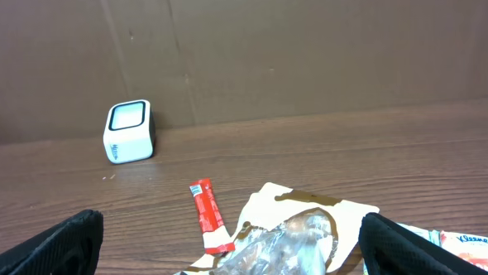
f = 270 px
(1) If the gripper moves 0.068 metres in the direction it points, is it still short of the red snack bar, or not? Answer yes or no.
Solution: Yes.
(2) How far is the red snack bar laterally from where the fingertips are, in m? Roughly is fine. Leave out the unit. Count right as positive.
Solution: -0.02
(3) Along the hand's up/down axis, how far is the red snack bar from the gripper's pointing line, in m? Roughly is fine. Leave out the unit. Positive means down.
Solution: +0.18
